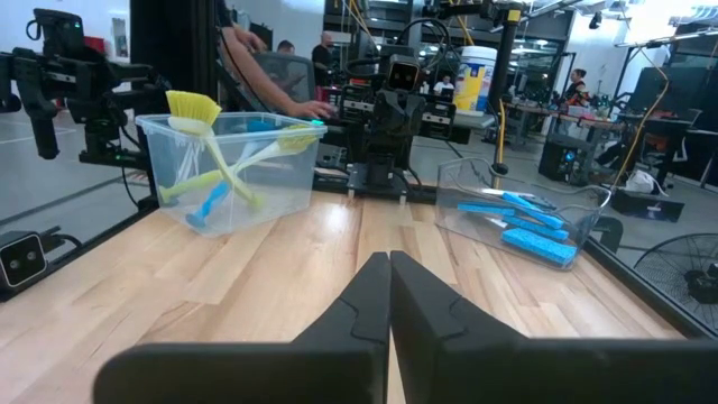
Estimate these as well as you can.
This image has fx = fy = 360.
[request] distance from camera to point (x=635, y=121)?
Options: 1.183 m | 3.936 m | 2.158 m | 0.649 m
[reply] 3.936 m
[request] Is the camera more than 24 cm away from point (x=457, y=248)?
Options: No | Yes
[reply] Yes
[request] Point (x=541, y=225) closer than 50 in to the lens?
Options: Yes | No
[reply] Yes
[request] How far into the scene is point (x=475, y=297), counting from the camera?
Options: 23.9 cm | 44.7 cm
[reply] 44.7 cm
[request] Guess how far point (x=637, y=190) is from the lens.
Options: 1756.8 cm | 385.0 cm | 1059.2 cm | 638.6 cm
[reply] 385.0 cm
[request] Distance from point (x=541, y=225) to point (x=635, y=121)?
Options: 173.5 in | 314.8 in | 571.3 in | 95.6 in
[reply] 173.5 in
